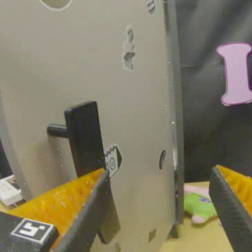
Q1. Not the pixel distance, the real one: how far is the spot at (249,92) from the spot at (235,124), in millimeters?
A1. 171 mm

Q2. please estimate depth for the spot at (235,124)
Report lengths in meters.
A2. 0.911 m

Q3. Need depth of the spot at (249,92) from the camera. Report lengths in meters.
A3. 0.847 m

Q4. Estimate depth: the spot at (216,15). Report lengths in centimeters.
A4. 77.8 cm

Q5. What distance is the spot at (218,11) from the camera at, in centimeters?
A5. 77.0 cm

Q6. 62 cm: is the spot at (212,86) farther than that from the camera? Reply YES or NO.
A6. YES

